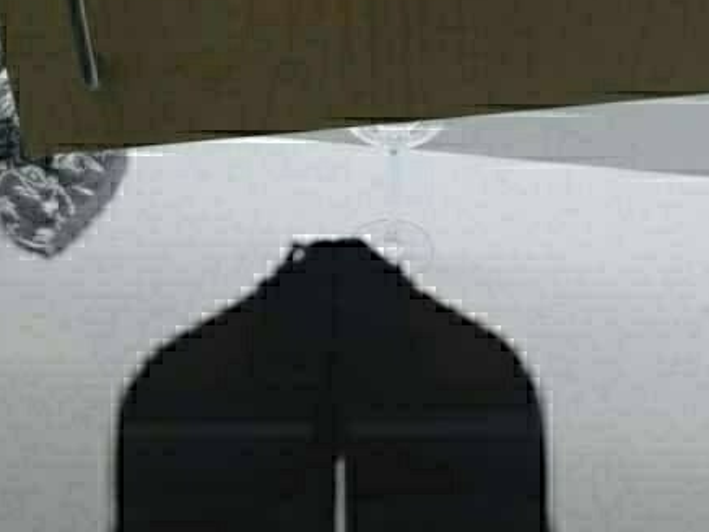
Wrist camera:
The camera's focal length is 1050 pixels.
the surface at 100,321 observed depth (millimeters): 786
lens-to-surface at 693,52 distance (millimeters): 458
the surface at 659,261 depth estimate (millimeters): 846
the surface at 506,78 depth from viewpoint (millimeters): 459
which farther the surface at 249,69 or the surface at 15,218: surface at 15,218
